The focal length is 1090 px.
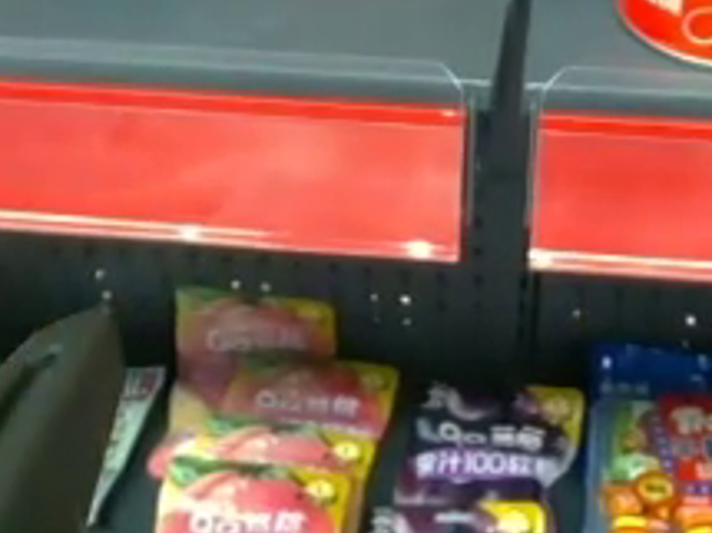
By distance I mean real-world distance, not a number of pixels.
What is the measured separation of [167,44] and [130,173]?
0.035m

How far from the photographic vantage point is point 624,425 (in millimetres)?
655

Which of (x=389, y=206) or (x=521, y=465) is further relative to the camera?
(x=521, y=465)

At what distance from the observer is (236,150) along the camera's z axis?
0.293 metres

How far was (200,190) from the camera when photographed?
0.976 feet

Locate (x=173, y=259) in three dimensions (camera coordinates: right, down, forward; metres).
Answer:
(-0.124, -0.002, 0.790)

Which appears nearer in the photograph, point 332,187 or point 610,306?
point 332,187

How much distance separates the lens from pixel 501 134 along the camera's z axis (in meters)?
0.290

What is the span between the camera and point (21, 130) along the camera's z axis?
0.308 meters

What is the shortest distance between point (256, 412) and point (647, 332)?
0.266 m

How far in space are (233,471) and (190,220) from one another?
1.240 feet

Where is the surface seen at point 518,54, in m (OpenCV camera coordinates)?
(0.047, -0.058, 0.307)

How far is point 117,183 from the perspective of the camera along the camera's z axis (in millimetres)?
303

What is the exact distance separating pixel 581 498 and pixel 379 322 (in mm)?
192

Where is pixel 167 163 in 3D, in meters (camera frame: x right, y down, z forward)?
(-0.048, -0.026, 0.298)

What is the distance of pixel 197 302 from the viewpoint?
0.771 meters

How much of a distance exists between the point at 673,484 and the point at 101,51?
1.475 feet

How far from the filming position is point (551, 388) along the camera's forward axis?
27.65 inches

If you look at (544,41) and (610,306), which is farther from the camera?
(610,306)

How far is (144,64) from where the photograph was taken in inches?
11.76

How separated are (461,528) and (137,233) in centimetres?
38.9
